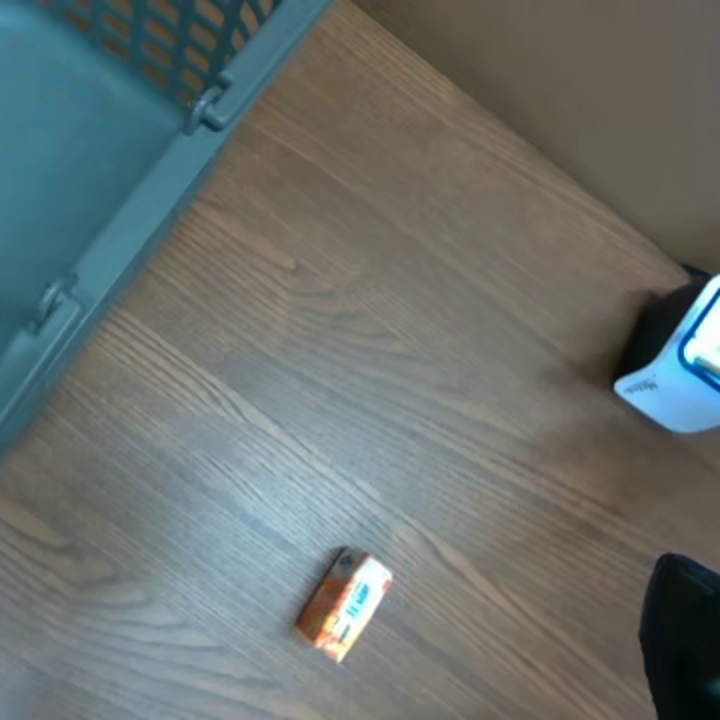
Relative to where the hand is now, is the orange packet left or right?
Right.

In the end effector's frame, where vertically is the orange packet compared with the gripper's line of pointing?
29.0 cm down.

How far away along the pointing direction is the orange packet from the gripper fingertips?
26.6 cm.

